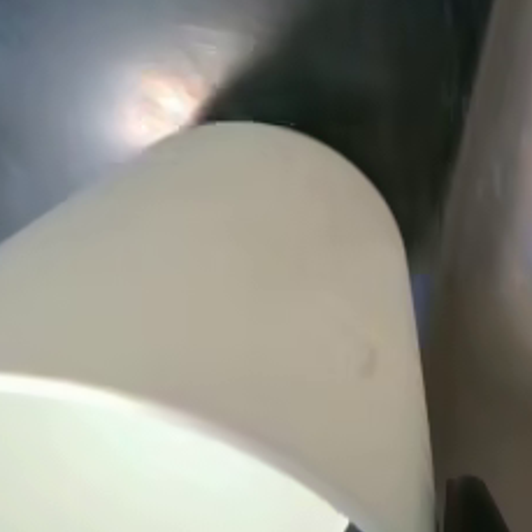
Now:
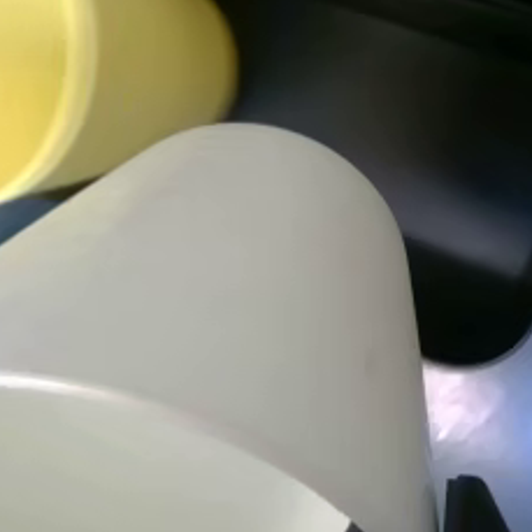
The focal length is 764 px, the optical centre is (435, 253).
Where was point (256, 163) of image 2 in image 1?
moved
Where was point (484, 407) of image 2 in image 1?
out of view
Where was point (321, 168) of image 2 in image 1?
moved
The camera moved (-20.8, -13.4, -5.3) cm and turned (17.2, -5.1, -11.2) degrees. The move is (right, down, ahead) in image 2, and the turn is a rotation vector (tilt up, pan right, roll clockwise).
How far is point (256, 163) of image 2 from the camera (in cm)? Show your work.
Match in image 1: it moved, so can't triangulate
Depth: about 12.9 cm
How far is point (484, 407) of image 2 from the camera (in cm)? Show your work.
Match in image 1: out of view, so can't triangulate
Depth: about 22.2 cm
